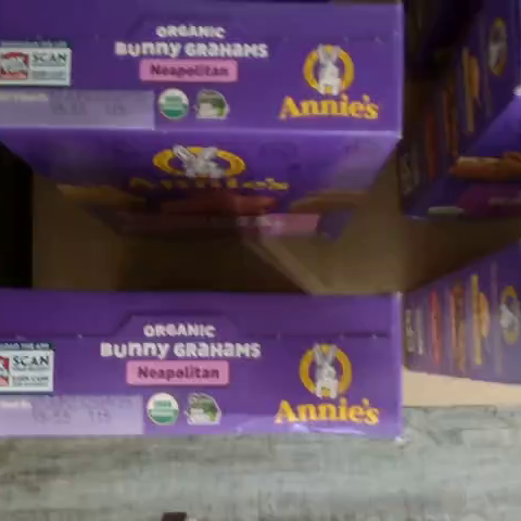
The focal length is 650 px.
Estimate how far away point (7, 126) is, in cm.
21.5
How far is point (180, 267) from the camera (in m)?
0.412
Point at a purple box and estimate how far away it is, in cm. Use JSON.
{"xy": [62, 363], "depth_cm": 20.3}
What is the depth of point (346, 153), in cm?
22.9
